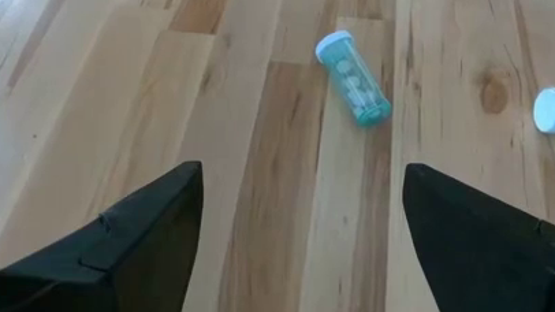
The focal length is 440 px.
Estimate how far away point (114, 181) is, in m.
0.270
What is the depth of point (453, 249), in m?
0.084
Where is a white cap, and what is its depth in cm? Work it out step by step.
Pixel: (552, 101)
Opposite edges: (551, 88), (551, 132)
Apparent size = 132 - 88 = 44 px
Real size ≈ 2.6 cm
Distance from the camera = focal length × real size / apparent size = 440 × 2.6 / 44 = 26.0 cm
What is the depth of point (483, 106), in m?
0.288
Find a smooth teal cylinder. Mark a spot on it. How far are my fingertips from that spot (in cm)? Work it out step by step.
Where the fingertips would meet: at (313, 185), depth ≈ 11.0 cm
Smooth teal cylinder: at (356, 84), depth ≈ 28.9 cm
Ahead = object depth - fingertip depth = 28.9 - 11.0 = 17.9 cm
Right of the fingertips ≈ 4.4 cm
Down from the fingertips ≈ -3.4 cm
Distance = √(ahead² + right² + down²) = √(17.9² + 4.4² + (-3.4)²) = 18.7 cm
